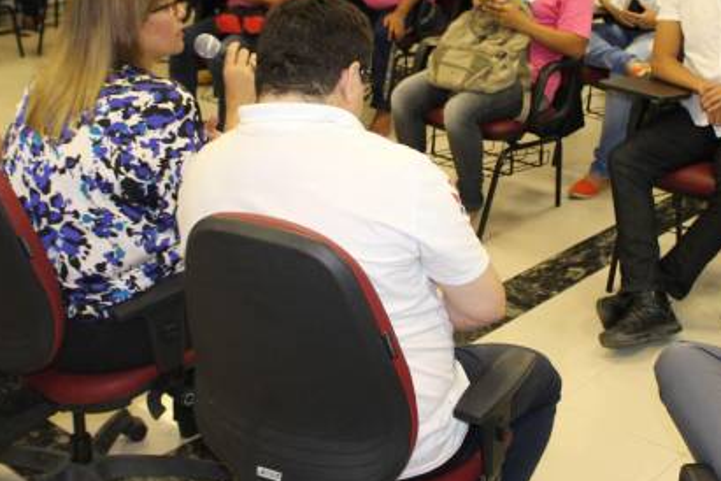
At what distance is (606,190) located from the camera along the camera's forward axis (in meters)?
4.79

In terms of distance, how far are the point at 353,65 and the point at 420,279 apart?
15.5 inches

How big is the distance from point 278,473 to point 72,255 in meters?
0.74

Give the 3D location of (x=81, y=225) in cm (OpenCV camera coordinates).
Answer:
(-55, -3, 230)

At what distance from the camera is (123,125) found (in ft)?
7.43

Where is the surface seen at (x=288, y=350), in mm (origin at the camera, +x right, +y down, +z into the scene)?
(-107, 164, 1724)

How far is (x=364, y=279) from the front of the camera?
65.0 inches

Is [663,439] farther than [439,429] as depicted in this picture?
Yes

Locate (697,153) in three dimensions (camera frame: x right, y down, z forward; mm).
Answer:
(1101, -282, 3617)

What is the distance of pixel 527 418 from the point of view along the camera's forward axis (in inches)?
84.7

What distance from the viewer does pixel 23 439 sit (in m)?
3.03

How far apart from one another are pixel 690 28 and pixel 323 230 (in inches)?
91.9

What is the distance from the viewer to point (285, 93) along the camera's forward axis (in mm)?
1931

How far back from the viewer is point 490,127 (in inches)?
163

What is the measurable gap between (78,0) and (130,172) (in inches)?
16.3

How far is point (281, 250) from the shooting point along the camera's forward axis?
1.63m

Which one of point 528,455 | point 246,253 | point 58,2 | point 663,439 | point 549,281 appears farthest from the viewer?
point 58,2

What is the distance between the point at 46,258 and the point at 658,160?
2.10 m

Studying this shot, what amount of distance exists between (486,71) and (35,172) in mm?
2201

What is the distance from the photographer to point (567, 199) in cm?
469

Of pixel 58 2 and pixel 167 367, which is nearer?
pixel 167 367

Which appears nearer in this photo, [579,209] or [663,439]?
[663,439]

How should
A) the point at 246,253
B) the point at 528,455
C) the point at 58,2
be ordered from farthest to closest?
the point at 58,2 > the point at 528,455 > the point at 246,253
